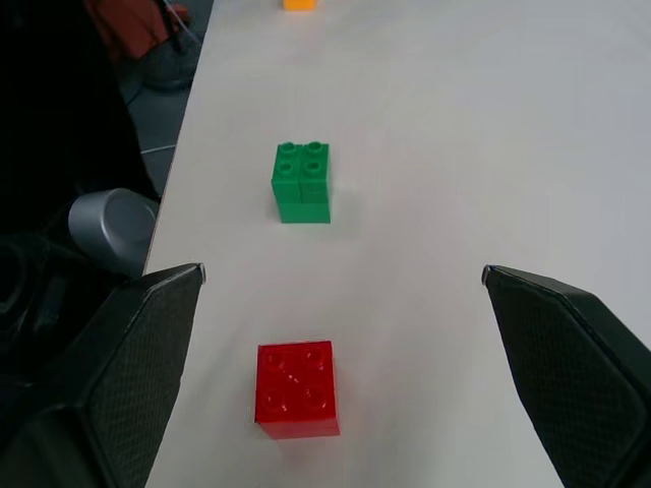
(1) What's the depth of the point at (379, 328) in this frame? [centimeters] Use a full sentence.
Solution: The depth of the point at (379, 328) is 19.6 cm.
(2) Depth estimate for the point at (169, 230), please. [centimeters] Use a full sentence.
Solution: Relative to the camera, the point at (169, 230) sits at a depth of 24.8 cm.
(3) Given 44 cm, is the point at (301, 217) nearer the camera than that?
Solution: Yes.
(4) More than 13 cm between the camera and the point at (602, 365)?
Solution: No.
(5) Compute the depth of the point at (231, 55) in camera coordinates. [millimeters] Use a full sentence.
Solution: The point at (231, 55) appears at a camera distance of 374 mm.
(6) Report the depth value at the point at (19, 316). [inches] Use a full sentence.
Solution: The distance between the lens and the point at (19, 316) is 11.3 in.
